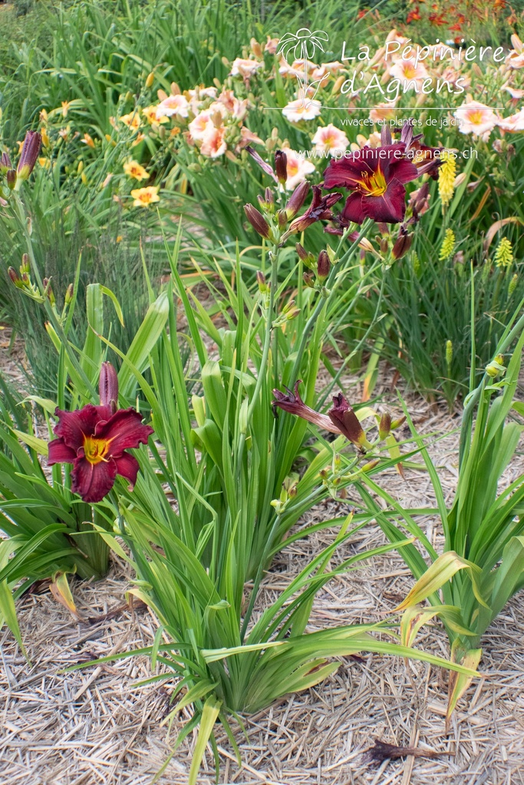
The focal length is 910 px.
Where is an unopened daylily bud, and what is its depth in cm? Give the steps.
Position in the image: (28, 155)
Endpoints: (21, 181), (35, 131)
Apparent span = √((35 − 21)² + (181 − 131)²) = 52 px
Actual span ≈ 7.1 cm
Distance = focal length × actual span / apparent span = 910 × 7.1 / 52 = 124.2 cm
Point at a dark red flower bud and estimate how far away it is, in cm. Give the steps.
Position in the image: (347, 422)
Endpoints: (333, 398), (363, 446)
Apparent span = √((363 − 333)² + (446 − 398)²) = 57 px
Actual span ≈ 6.8 cm
Distance = focal length × actual span / apparent span = 910 × 6.8 / 57 = 108.6 cm
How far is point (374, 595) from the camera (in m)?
1.43
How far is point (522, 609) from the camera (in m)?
1.40
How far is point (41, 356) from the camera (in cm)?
168.2
